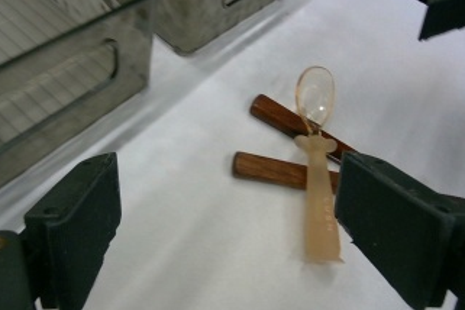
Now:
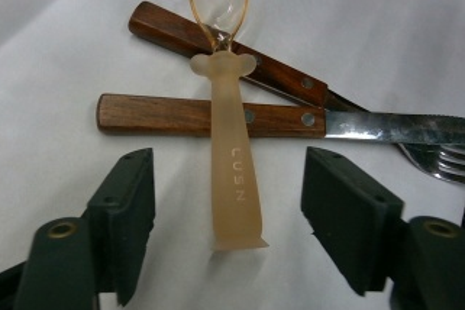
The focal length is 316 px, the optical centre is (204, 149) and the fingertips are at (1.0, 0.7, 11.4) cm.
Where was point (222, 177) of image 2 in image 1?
[316, 215]
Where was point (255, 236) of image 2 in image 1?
[335, 255]
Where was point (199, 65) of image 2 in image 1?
[301, 143]
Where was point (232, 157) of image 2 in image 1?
[324, 203]
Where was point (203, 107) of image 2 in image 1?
[300, 169]
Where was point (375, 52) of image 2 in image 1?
[411, 147]
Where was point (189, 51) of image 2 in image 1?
[288, 130]
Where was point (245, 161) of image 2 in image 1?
[331, 207]
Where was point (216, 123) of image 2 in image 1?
[311, 181]
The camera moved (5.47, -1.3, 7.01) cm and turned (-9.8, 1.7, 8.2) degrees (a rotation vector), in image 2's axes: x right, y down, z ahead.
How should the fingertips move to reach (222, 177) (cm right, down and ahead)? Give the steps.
Match in image 1: (316, 215)
Lens distortion: small
Without the rotation = (316, 215) rotated by (9.8, -1.7, -8.2) degrees = (308, 144)
Disparity in x = 308 - 222 = 86 px
Pixels from centre = 308 - 204 = 104 px
Depth = (focal length * move right - pixels from centre * move ahead) / disparity = (316 * 5.47 - 104 * 7.01) / 86 = (1728.52 - 729.04) / 86 = 999.48 / 86 = 11.6 cm
Right of the camera = (x - centre x) * depth / focal length = (222 - 204) * 11.6 / 316 = 0.7 cm
Down from the camera = (y - centre y) * depth / focal length = (177 - 149) * 11.6 / 316 = 1.0 cm
Offset = (right, down, depth) - fingertips = (0.7, 1.0, 11.6) - (1.0, 0.7, 11.4) = (-0.3, 0.3, 0.2) cm
Would the fingertips close on that exact spot? yes
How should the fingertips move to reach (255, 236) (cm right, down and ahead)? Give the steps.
Match in image 1: (335, 255)
Lens distortion: small
Without the rotation = (335, 255) rotated by (9.8, -1.7, -8.2) degrees = (329, 179)
Disparity in x = 329 - 255 = 74 px
Pixels from centre = 329 - 204 = 125 px
Depth = (focal length * move right - pixels from centre * move ahead) / disparity = (316 * 5.47 - 125 * 7.01) / 74 = (1728.52 - 876.25) / 74 = 852.27 / 74 = 11.5 cm
Right of the camera = (x - centre x) * depth / focal length = (255 - 204) * 11.5 / 316 = 1.9 cm
Down from the camera = (y - centre y) * depth / focal length = (236 - 149) * 11.5 / 316 = 3.2 cm
Offset = (right, down, depth) - fingertips = (1.9, 3.2, 11.5) - (1.0, 0.7, 11.4) = (0.9, 2.5, 0.1) cm
Would the fingertips close on that exact spot? no
